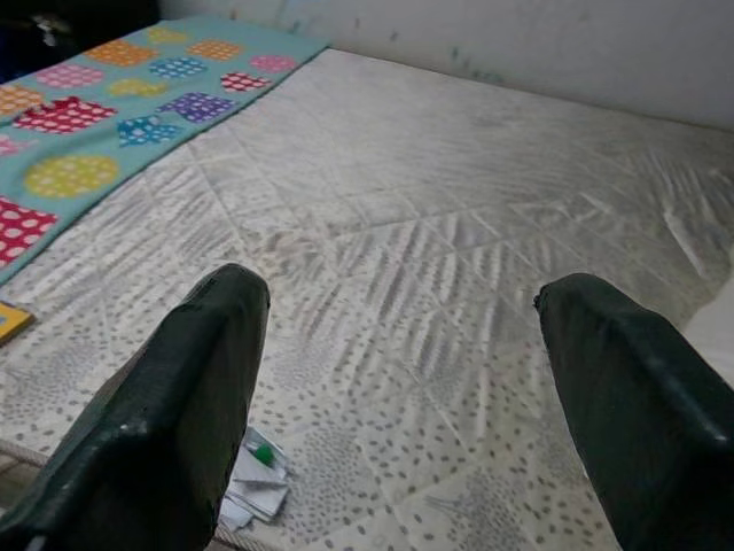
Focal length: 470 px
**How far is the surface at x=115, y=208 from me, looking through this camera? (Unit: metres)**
0.721 metres

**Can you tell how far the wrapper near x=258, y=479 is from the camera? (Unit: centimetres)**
41.8 centimetres

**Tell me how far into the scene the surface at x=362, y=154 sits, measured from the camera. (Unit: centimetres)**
94.7 centimetres

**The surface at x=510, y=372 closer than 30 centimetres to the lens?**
no

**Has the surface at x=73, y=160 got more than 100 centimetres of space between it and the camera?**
no

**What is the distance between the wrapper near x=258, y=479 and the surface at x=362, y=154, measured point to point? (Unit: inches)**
27.0 inches

